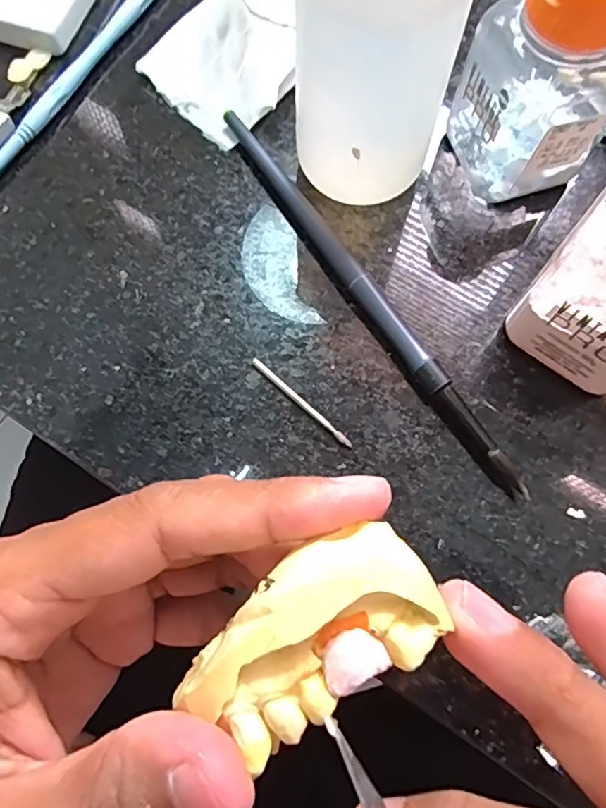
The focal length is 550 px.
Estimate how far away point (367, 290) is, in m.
0.182
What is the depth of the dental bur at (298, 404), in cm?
17.8
